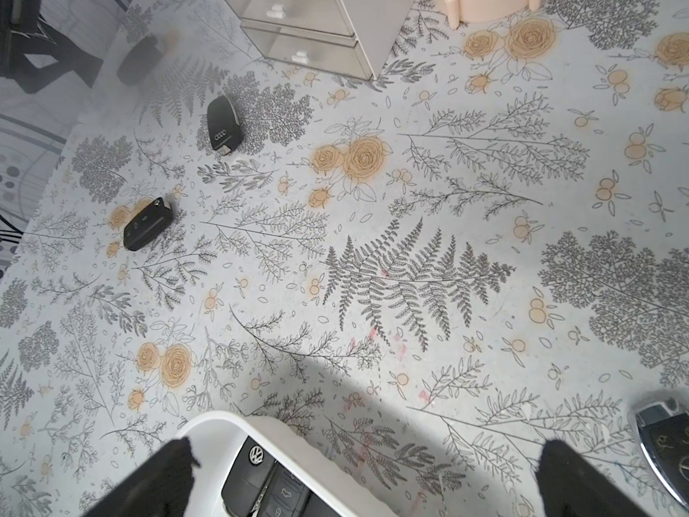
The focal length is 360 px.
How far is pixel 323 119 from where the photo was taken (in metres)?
0.371

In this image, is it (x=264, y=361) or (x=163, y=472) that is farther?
(x=264, y=361)

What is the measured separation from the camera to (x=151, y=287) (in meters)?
0.408

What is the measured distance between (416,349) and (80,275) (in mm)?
426

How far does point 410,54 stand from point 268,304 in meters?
0.265

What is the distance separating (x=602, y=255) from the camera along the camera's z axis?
0.242m

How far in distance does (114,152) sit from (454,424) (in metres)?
0.517

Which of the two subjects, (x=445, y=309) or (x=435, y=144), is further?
(x=435, y=144)

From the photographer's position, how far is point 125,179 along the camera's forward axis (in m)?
0.473

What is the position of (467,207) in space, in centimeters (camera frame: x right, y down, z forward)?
(10.1, -3.9, 28.9)

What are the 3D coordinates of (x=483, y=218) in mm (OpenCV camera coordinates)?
(111, -30, 281)

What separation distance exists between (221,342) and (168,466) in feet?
0.910

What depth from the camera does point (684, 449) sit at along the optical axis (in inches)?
7.56

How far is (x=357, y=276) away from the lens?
0.313 meters

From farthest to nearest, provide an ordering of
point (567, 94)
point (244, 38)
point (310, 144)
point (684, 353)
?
point (244, 38)
point (310, 144)
point (567, 94)
point (684, 353)

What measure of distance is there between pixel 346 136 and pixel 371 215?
0.280 feet

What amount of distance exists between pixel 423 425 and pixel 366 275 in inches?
4.65

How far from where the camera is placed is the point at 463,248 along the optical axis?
0.924 feet

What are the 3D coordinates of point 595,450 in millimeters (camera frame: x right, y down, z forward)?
(159, 113, 219)

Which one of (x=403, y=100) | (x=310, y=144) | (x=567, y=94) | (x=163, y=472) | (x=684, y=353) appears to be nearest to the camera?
(x=163, y=472)

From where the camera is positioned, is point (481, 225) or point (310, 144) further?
point (310, 144)

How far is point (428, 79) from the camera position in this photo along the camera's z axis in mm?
333

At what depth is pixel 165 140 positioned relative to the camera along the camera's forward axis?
462 mm
